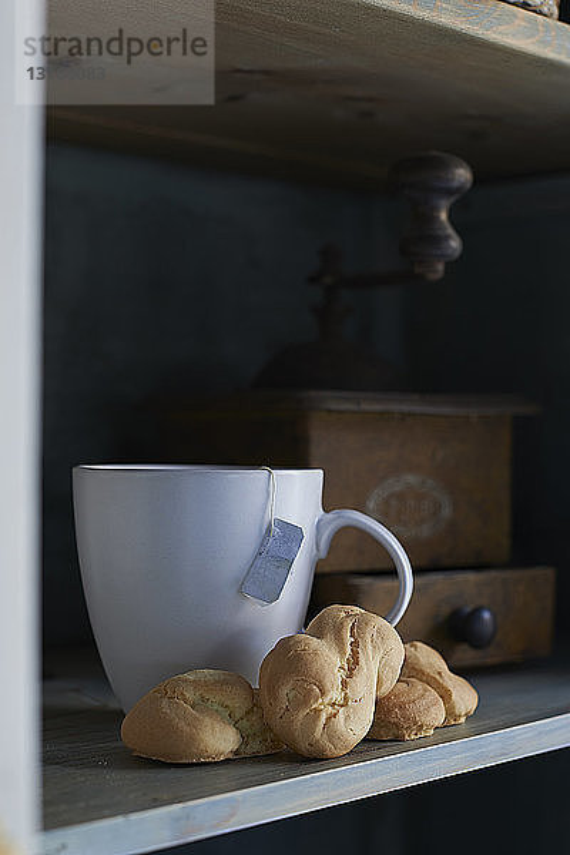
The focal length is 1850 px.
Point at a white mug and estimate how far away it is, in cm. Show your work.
Pixel: (198, 565)
Endpoints: (84, 584), (389, 533)
Span in pixels = sqrt((389 - 84)**2 + (584 - 533)**2) = 309 px
Actual span ~ 11.7 cm
Distance from the camera = focal length * actual span / span in pixels = 1850 * 11.7 / 309 = 70.0 cm
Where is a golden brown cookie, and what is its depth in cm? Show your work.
Pixel: (198, 720)
Endpoints: (123, 723), (262, 717)
Span in pixels = sqrt((262 - 123)**2 + (723 - 717)**2) = 139 px
Actual span ~ 5.0 cm
Distance from the camera = focal length * actual span / span in pixels = 1850 * 5.0 / 139 = 66.5 cm
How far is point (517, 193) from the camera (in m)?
0.97
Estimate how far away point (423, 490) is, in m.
0.84
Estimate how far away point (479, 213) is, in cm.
99.4
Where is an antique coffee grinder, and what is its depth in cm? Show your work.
Pixel: (395, 456)
Endpoints: (322, 251), (472, 661)
Span in pixels = sqrt((472 - 322)**2 + (661 - 251)**2) = 437 px
Actual span ~ 19.7 cm
Distance from the camera = focal length * actual span / span in pixels = 1850 * 19.7 / 437 = 83.4 cm
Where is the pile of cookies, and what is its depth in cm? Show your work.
Pixel: (304, 697)
Endpoints: (121, 728), (460, 677)
Span in pixels = sqrt((460 - 121)**2 + (728 - 677)**2) = 343 px
Actual span ~ 12.3 cm
Distance from the camera = focal length * actual span / span in pixels = 1850 * 12.3 / 343 = 66.3 cm
